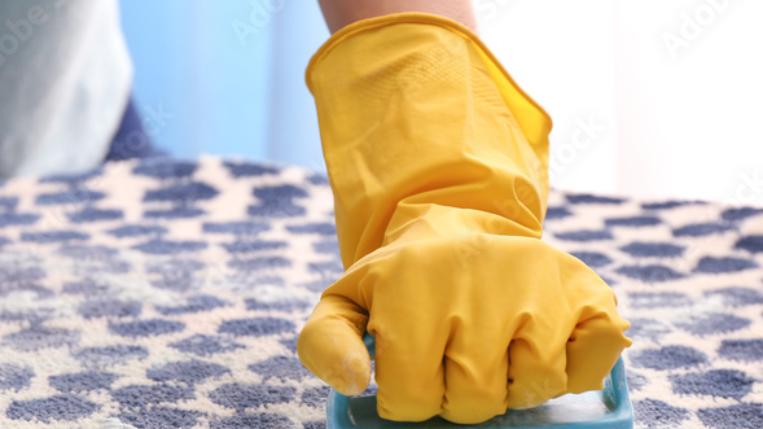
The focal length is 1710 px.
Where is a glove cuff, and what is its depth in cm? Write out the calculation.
Position in the image: (425, 132)
Edges: (316, 55), (542, 218)
Span in the image = sqrt((542 - 316)^2 + (218 - 55)^2) = 279 px
Real span ≈ 14.5 cm
Depth = focal length * real span / span in the image = 1710 * 14.5 / 279 = 88.9 cm
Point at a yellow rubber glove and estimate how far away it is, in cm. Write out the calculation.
Position in the image: (444, 232)
Edges: (382, 18), (495, 415)
Span in the image = sqrt((495 - 382)^2 + (415 - 18)^2) = 413 px
Real span ≈ 19.5 cm
Depth = focal length * real span / span in the image = 1710 * 19.5 / 413 = 80.7 cm
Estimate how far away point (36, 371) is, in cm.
94.1
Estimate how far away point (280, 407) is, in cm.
90.5
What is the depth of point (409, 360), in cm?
76.4
